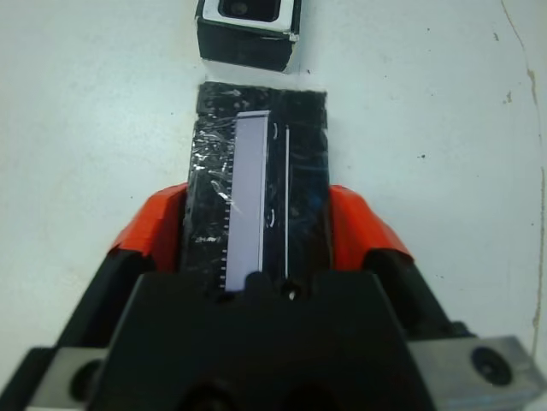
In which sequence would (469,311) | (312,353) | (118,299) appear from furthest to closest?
1. (469,311)
2. (118,299)
3. (312,353)

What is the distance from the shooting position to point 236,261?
0.095 meters

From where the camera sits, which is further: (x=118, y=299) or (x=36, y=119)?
(x=36, y=119)

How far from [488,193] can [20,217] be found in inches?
9.10

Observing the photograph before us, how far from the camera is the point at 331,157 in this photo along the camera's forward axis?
13.3 centimetres

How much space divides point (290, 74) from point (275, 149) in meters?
0.064

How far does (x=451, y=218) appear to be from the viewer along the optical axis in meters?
0.129

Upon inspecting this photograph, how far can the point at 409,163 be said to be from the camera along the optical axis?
13.6 centimetres

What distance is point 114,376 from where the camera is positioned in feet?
0.139

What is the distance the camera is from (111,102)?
133 mm

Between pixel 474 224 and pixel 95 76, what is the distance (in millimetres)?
212

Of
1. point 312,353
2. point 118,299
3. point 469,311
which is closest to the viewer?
point 312,353

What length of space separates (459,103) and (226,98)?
13.5 cm

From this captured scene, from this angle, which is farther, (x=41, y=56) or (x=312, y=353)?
(x=41, y=56)

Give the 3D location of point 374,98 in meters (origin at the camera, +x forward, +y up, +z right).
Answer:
(0.144, 0.065, 0.066)

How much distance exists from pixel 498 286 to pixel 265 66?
6.41 inches

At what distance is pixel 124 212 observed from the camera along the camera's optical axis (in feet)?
0.391

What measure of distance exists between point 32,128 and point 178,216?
9.4 cm

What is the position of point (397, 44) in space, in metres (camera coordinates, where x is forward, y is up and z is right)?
(0.155, 0.104, 0.086)

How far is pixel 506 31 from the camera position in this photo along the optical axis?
0.544 feet

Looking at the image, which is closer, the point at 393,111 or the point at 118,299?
the point at 118,299

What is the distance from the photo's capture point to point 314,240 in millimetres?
100

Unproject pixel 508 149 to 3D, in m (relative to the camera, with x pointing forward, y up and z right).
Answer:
(0.142, 0.037, 0.142)
